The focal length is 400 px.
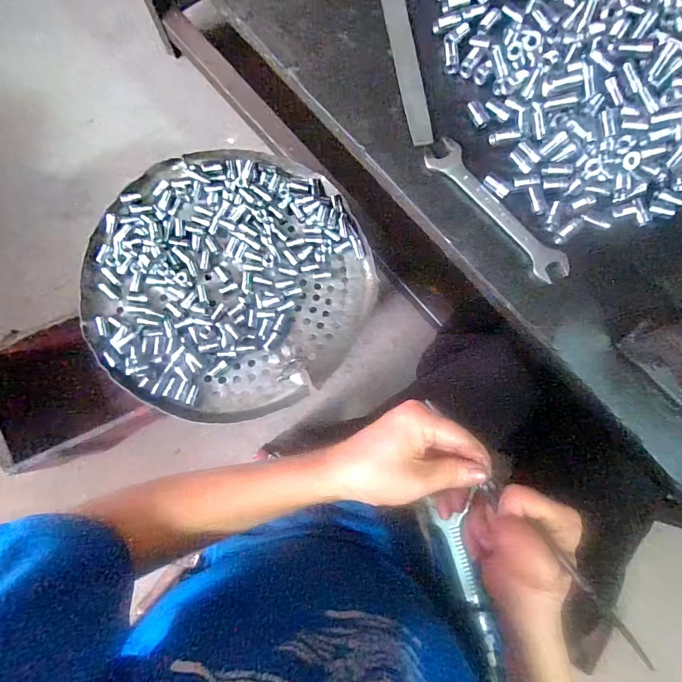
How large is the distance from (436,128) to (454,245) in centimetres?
12.0

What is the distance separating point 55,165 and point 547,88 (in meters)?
1.264

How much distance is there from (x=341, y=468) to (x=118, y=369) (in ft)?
1.302

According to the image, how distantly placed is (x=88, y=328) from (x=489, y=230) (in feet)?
1.726

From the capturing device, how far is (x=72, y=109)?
1137mm

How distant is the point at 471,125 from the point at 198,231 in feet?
1.302

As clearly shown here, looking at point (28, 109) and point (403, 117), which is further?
point (28, 109)

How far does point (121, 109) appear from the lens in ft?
3.663

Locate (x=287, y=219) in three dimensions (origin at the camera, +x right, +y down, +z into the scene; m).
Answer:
(-0.076, -0.182, 0.604)

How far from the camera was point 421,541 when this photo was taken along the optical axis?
1.315 ft

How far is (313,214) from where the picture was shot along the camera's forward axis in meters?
0.586

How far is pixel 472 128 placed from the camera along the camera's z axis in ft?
1.296

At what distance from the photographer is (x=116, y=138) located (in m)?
1.129

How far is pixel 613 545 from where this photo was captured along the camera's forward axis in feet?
1.330

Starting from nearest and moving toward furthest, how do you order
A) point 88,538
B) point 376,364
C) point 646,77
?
1. point 88,538
2. point 646,77
3. point 376,364

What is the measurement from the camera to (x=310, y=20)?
0.419m

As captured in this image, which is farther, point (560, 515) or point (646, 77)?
point (646, 77)

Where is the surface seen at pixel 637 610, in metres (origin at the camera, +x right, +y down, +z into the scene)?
(0.924, 0.834, 1.186)

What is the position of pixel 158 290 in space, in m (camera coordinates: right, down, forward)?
(-0.256, -0.072, 0.586)

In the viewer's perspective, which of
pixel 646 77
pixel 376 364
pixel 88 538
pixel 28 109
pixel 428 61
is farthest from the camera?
pixel 28 109

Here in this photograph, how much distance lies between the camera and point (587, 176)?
37.0 cm

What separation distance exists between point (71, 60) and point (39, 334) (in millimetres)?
819

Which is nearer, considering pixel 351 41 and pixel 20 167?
pixel 351 41
